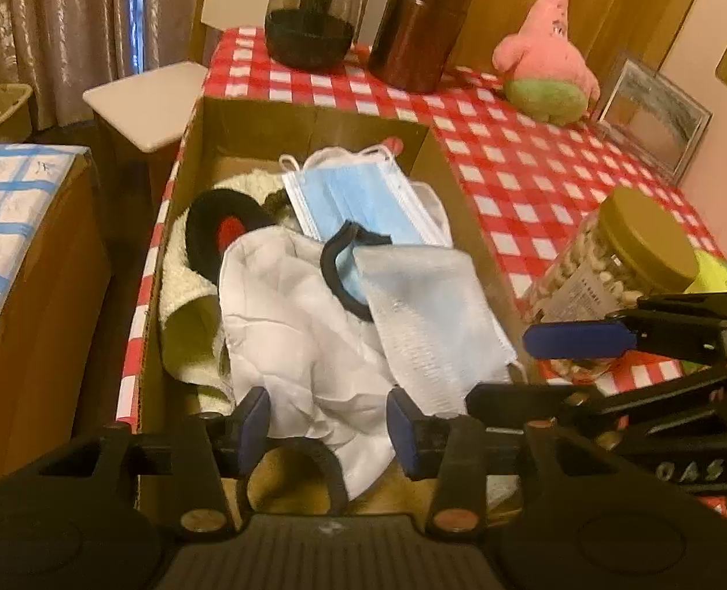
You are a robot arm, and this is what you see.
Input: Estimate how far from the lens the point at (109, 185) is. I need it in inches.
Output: Looks like 50.2 inches.
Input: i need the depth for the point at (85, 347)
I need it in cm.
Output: Around 88.0 centimeters.
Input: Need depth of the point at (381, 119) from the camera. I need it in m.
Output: Around 0.366 meters.
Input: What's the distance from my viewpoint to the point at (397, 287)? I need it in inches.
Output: About 9.1 inches from the camera.
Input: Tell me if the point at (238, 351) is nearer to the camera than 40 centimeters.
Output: yes
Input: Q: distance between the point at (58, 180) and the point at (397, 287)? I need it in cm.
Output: roughly 76.7 centimeters
